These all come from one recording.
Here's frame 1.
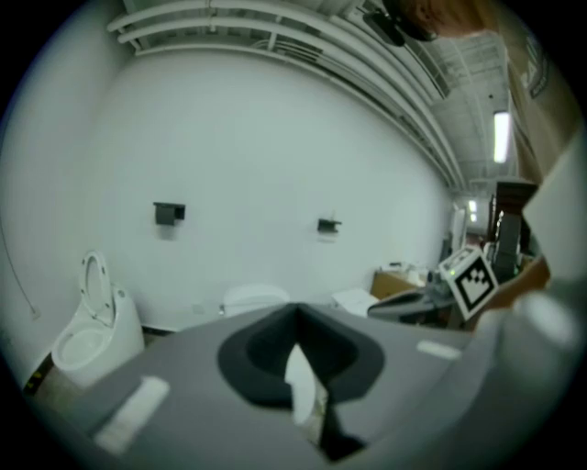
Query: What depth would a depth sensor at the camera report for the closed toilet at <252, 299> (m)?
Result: ~0.684m
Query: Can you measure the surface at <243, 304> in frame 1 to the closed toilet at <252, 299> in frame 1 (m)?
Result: ~0.061m
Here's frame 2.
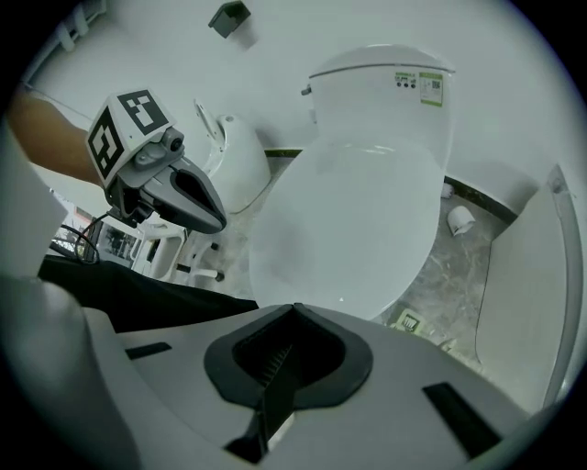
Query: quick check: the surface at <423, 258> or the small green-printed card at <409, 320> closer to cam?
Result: the surface at <423, 258>
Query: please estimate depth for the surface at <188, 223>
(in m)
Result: ~0.140m
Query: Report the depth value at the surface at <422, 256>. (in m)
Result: ~0.157m
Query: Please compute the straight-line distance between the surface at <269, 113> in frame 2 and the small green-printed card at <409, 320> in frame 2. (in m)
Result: ~1.371m
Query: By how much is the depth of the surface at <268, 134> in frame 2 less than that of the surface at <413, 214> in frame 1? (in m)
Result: 0.694m
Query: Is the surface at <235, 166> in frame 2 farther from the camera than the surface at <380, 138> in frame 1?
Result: no
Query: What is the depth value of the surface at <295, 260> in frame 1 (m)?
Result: ~1.076m
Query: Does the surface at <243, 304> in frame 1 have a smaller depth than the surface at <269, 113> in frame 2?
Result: yes
